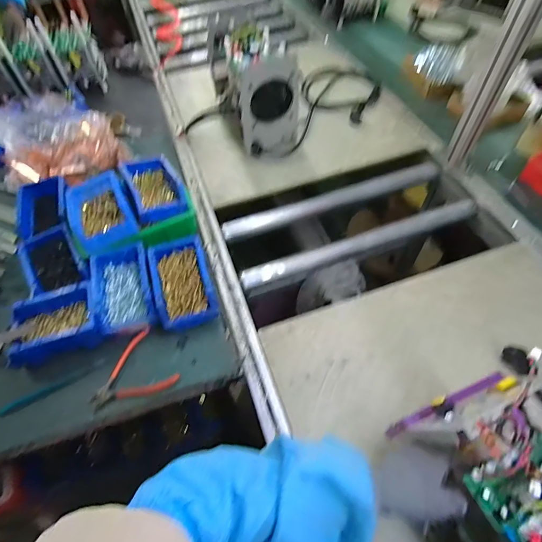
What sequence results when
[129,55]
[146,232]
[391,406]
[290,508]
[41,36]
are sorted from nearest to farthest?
[290,508] → [391,406] → [146,232] → [41,36] → [129,55]

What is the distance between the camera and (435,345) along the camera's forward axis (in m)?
0.63

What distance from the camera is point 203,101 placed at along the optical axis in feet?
3.52

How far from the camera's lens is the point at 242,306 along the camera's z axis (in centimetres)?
69.4

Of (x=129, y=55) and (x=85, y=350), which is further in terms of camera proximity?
(x=129, y=55)

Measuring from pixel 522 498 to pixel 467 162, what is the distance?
765 millimetres

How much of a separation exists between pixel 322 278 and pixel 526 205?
50.7cm

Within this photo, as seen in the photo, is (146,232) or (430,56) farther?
(430,56)

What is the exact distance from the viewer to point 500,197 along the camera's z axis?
0.84m

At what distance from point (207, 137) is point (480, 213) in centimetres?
75.3

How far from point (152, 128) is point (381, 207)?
1.04m

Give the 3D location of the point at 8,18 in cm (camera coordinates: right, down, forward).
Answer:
(-94.5, -90.6, 121.9)

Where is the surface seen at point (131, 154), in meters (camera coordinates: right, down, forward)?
(-0.370, -0.309, 0.904)

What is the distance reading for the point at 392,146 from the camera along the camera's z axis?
95.0 centimetres

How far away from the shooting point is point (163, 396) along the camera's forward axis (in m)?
0.58

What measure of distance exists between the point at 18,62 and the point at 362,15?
4.127 ft

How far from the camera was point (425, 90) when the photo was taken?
1.05 metres

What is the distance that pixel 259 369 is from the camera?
621mm

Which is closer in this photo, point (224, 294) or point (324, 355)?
point (324, 355)

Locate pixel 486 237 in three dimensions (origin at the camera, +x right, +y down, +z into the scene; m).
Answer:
(0.517, -0.081, 0.833)

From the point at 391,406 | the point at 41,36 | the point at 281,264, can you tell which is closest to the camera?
the point at 391,406

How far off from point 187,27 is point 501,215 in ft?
4.88

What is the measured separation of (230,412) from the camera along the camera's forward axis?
35.33 inches
